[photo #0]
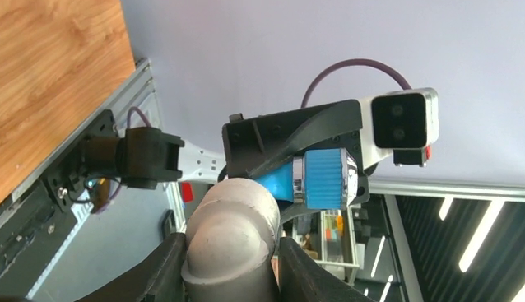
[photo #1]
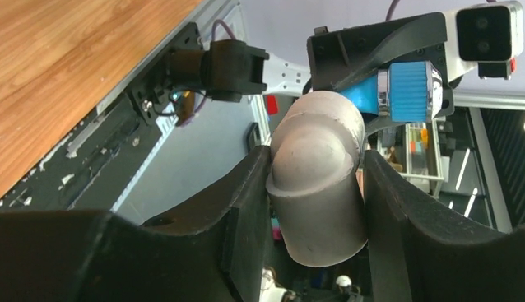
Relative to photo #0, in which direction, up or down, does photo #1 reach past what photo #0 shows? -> Down
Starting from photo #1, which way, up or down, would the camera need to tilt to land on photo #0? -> Up
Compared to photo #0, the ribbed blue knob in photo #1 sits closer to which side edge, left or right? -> Right
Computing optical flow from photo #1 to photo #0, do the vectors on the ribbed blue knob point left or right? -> Left
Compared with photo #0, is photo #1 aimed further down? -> Yes
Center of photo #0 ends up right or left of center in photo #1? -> Right
